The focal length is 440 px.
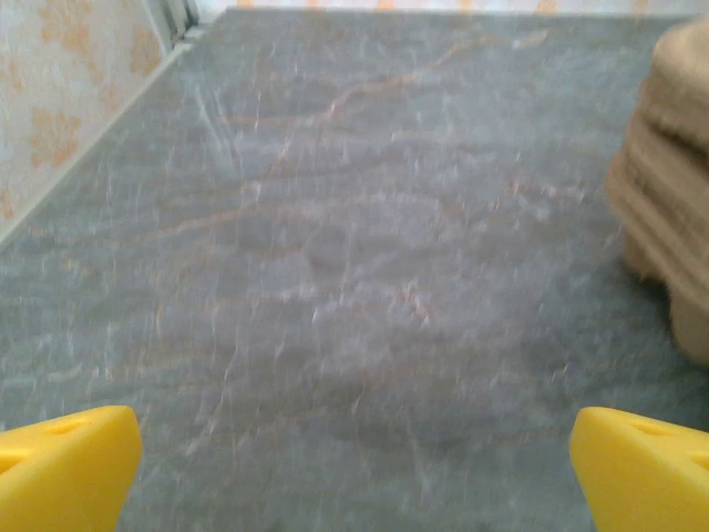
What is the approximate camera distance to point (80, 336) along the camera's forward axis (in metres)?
0.197

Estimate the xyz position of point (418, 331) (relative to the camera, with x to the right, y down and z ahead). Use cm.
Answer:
(2.9, 2.7, 18.4)

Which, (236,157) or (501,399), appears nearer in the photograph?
(501,399)

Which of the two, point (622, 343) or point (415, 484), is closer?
point (415, 484)

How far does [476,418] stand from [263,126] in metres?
0.221

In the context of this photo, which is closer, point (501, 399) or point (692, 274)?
point (692, 274)

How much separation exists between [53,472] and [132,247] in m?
0.178

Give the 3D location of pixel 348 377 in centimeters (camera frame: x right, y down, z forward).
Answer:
(0.0, 4.4, 17.4)

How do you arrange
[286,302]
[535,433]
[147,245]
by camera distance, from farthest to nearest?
[147,245] → [286,302] → [535,433]

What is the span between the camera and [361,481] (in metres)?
0.150

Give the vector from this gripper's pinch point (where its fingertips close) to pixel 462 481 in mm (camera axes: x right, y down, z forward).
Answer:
(37, 38, 54)

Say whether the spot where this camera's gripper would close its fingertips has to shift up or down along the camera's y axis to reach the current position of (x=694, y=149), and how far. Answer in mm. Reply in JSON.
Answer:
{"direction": "up", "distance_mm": 69}

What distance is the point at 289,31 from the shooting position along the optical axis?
0.372 m

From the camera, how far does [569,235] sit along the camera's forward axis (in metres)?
0.210

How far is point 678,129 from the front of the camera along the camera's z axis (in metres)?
0.130

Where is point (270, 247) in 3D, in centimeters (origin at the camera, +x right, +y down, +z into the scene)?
(-3.9, -1.0, 22.0)

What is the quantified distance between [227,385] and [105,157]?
0.190 meters

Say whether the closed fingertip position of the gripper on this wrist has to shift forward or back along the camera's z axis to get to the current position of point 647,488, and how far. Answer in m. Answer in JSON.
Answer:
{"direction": "back", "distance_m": 0.022}

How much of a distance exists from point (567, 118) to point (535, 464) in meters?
0.211

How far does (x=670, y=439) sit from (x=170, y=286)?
19.7cm

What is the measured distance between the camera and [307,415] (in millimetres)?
166

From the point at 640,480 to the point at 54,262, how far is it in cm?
25.7

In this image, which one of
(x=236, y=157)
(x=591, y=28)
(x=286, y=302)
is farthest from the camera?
(x=591, y=28)

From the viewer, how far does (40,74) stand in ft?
1.081

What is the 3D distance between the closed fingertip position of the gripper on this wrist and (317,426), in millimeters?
75

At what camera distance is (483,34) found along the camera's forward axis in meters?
0.342

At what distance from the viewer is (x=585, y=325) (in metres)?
0.180
